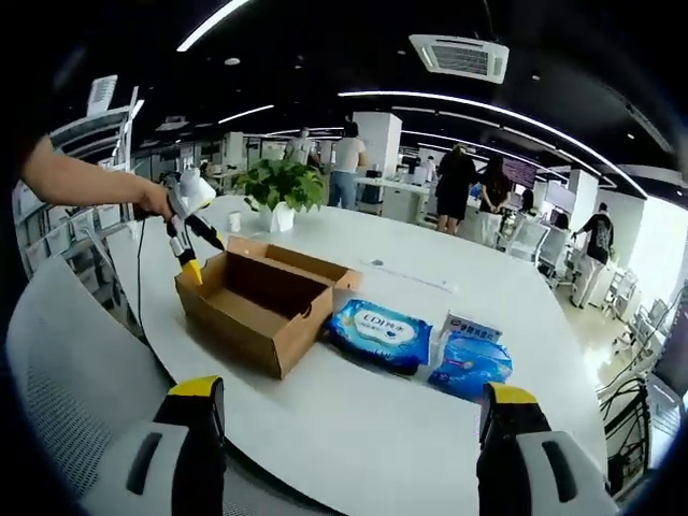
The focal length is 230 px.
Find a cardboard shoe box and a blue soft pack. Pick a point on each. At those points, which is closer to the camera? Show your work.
Cardboard shoe box: pixel (263, 296), depth ~ 47.0 cm
Blue soft pack: pixel (392, 339), depth ~ 35.9 cm
Compare the depths: 35.9 < 47.0
Closer: blue soft pack
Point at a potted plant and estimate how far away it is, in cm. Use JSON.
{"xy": [281, 187], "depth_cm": 76.5}
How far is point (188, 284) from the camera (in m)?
0.390
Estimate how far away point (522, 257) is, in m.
2.060
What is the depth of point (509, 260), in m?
0.892
